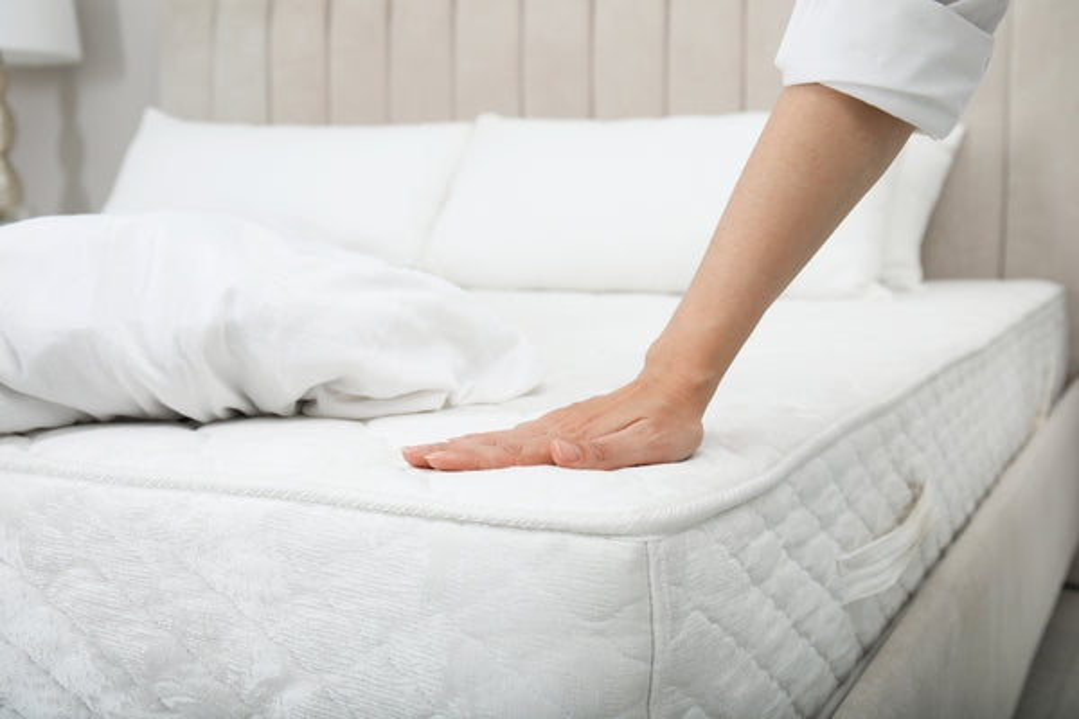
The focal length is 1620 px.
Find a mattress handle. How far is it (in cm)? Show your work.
Location: (885, 552)
Opposite edges: (842, 601), (936, 493)
Size in pixels = sqrt((936 - 842)**2 + (601 - 493)**2) = 143 px
Physical size ~ 10.4 cm
Distance = focal length * physical size / size in pixels = 1620 * 10.4 / 143 = 117.8 cm
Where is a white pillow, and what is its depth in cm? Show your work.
Location: (648, 205)
Opposite edges: (446, 202), (928, 213)
Size in pixels = sqrt((928 - 446)**2 + (213 - 202)**2) = 482 px
Physical size ~ 64.7 cm
Distance = focal length * physical size / size in pixels = 1620 * 64.7 / 482 = 217.5 cm
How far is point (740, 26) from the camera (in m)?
2.44
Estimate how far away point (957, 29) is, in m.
1.09
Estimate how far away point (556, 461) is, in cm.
99.5
